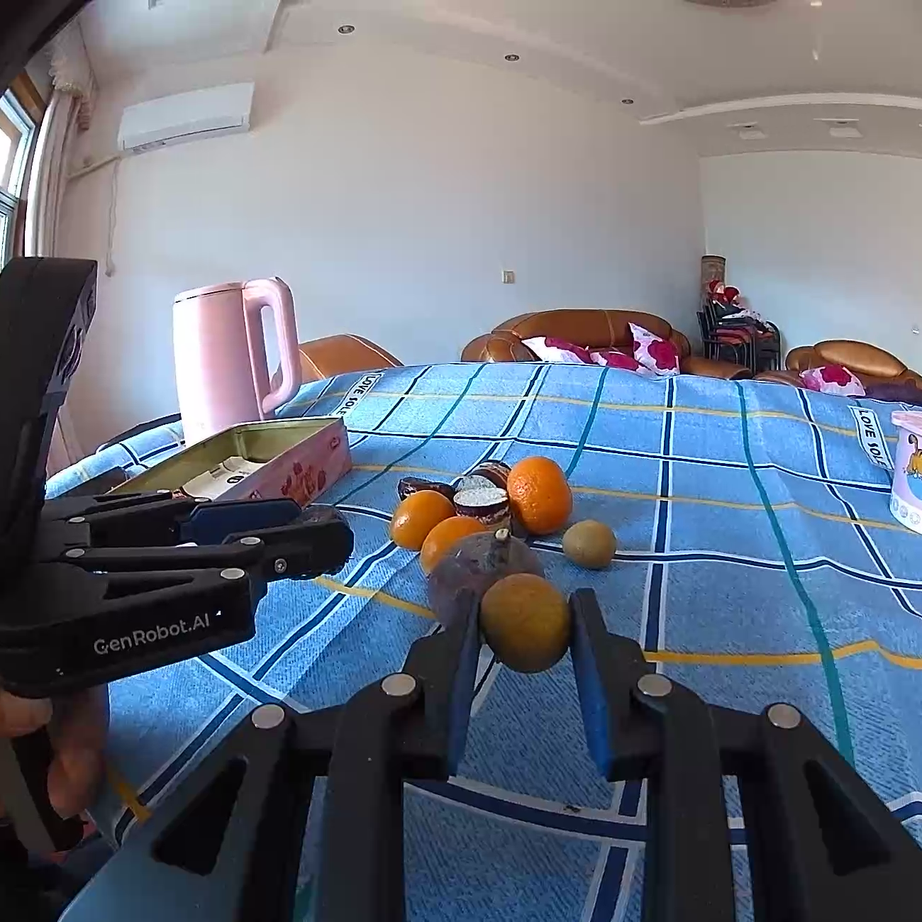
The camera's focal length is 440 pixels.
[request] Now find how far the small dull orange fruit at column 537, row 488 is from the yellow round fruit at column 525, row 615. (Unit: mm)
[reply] 149 millimeters
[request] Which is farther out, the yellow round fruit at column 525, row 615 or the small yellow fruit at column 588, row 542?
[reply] The small yellow fruit
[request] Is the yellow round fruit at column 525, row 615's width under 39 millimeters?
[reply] Yep
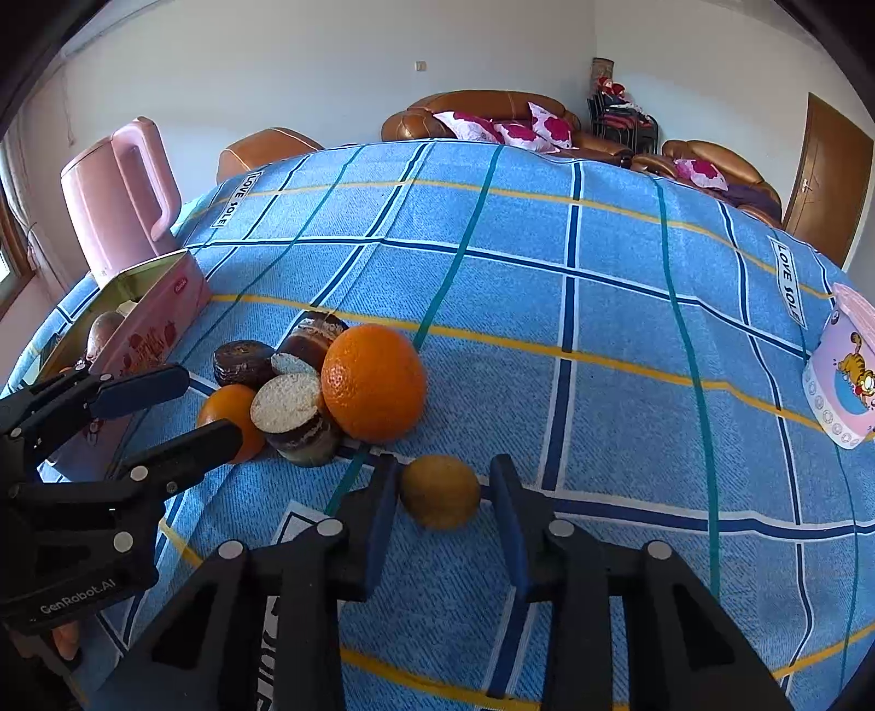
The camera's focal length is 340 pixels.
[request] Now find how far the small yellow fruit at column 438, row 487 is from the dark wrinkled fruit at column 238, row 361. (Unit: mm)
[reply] 113 millimeters
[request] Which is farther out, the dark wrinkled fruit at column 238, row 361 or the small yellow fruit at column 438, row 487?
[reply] The dark wrinkled fruit
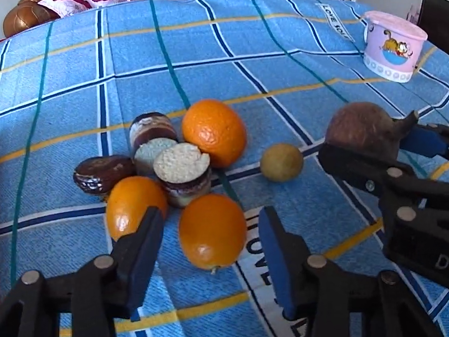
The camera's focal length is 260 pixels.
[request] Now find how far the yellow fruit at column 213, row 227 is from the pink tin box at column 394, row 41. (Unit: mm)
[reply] 338 millimeters
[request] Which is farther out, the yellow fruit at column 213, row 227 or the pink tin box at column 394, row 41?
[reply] The pink tin box
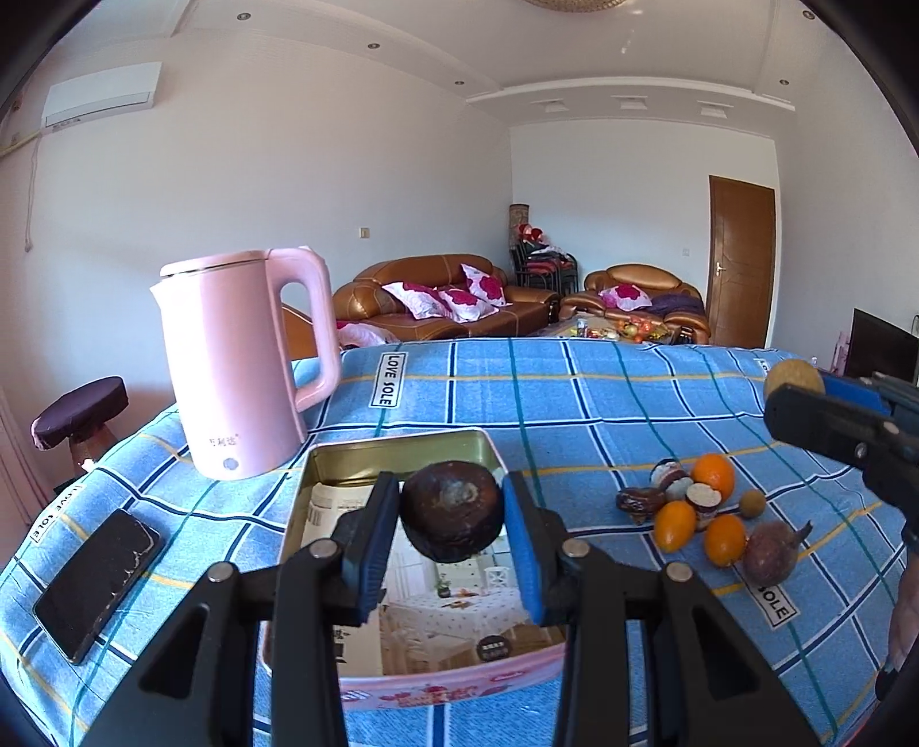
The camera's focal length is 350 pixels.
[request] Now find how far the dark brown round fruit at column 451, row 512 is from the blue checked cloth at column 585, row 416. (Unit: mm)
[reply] 309 millimeters
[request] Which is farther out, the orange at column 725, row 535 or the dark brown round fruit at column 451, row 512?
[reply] The orange
